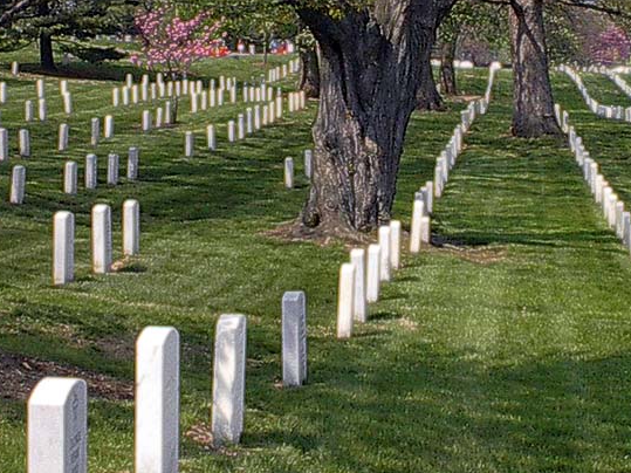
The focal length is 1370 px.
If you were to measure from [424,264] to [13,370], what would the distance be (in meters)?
10.0

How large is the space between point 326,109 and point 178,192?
712cm

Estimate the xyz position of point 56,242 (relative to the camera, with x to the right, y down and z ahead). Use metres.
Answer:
(-2.88, 0.06, 15.66)

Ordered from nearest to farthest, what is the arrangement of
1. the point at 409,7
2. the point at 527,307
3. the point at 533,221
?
the point at 527,307 < the point at 409,7 < the point at 533,221

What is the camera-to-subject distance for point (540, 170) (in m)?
33.4

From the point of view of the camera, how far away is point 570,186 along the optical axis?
30.7m

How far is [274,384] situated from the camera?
11.2 m

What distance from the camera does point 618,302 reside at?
16.9m

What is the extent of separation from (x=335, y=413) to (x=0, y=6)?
33.4m

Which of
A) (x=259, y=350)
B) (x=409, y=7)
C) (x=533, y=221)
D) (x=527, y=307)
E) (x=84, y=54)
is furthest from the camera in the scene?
(x=84, y=54)

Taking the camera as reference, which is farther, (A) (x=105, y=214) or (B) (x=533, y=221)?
(B) (x=533, y=221)

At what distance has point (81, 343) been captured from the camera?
12.0m

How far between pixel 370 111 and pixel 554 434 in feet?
34.2

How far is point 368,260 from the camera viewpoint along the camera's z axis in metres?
15.5

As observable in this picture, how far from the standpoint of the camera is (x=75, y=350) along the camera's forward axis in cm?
1150

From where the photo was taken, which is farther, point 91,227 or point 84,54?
point 84,54

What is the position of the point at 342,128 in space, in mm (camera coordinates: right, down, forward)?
(395, -1581, 20004)

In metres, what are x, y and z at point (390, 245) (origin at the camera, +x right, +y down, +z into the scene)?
(0.99, 0.11, 18.02)

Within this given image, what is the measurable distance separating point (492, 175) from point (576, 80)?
41818 millimetres

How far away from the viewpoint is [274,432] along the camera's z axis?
934 cm

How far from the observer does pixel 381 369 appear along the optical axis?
40.2 ft

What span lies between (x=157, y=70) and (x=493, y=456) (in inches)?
1996
